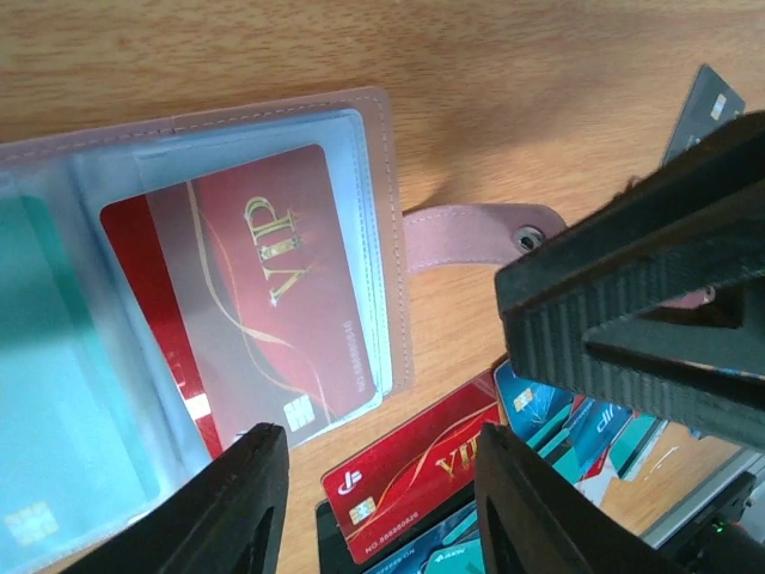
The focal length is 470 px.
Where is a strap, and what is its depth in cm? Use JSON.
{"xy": [478, 233], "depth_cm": 15.2}
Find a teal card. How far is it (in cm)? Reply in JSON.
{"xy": [36, 395], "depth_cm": 10.1}
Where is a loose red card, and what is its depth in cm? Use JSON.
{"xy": [418, 478], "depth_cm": 19.9}
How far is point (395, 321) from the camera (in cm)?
15.7
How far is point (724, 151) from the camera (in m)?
0.106
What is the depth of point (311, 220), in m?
0.124
